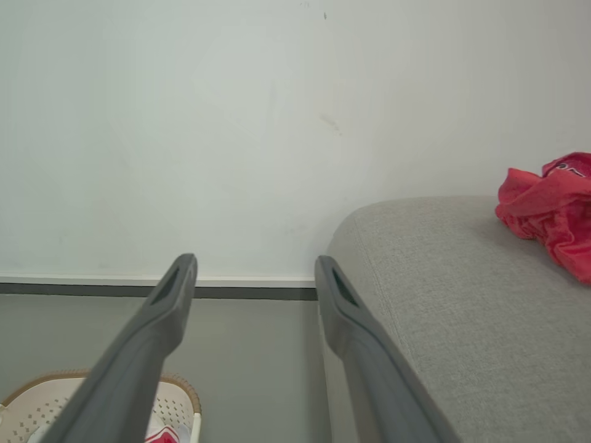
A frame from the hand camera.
Query: How far is the surface at (412, 136) from the surface at (372, 237) in cm? Roughly is fine.
Result: 28 centimetres
Query: How much is the distance from the surface at (449, 122) to the surface at (251, 263) in cm? Roughly is fine.
Result: 50 centimetres
Query: I need the actual distance from the surface at (237, 234) to the surface at (346, 155), not the on-screen one. In cm, please. Roughly is fine.
Result: 29 centimetres
Query: How much distance separates the camera from the surface at (412, 136) in cm? Roughly is fine.
Result: 59 centimetres
